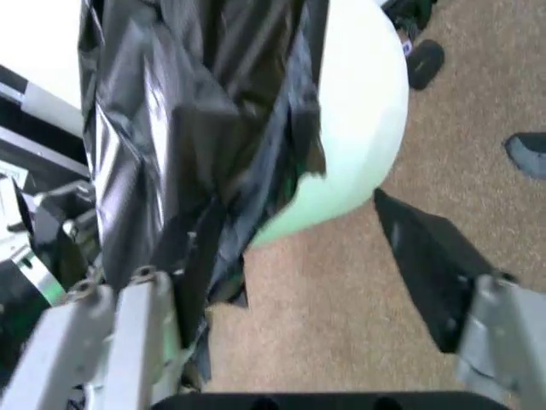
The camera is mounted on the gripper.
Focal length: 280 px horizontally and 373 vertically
Q: Any idea how far point (373, 261) is from point (63, 78) (millimeters)? Digits only.
A: 732
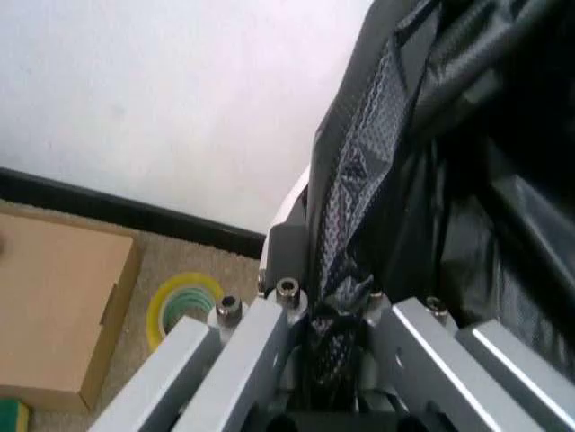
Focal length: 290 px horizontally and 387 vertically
Q: Any idea how far point (453, 359) is from point (203, 112) (millimeters)? Digits only.
A: 399
